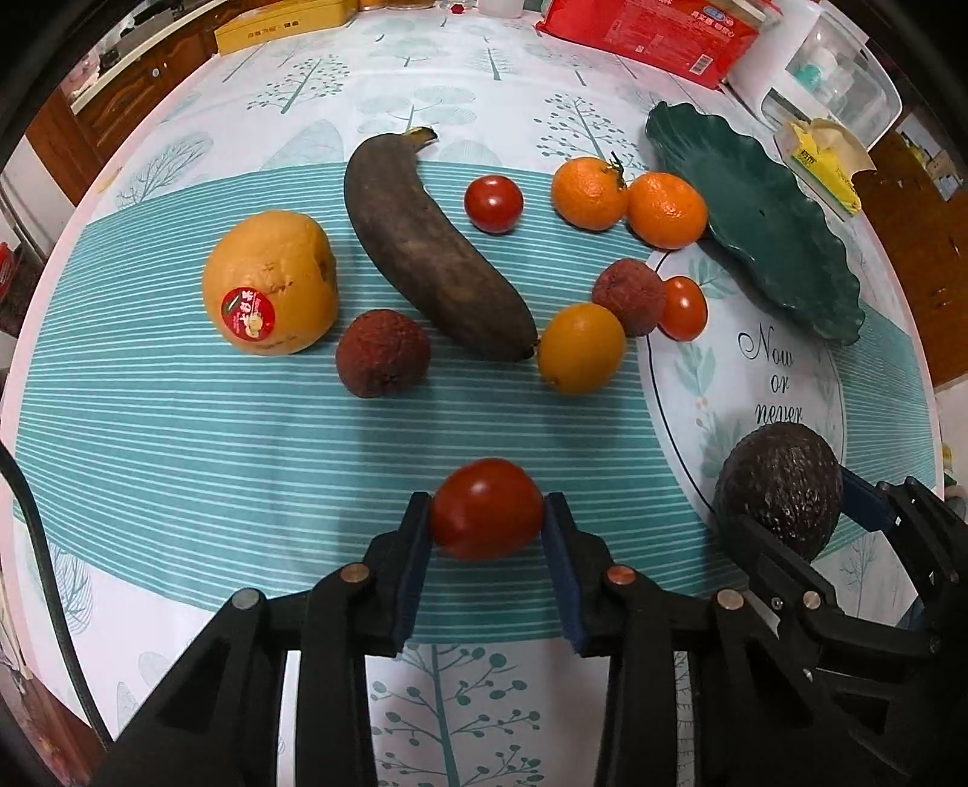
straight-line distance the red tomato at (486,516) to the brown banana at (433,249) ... 9.1 cm
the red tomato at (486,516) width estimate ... 3.4 cm
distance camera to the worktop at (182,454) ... 11.9 cm
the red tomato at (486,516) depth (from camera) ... 10.5 cm
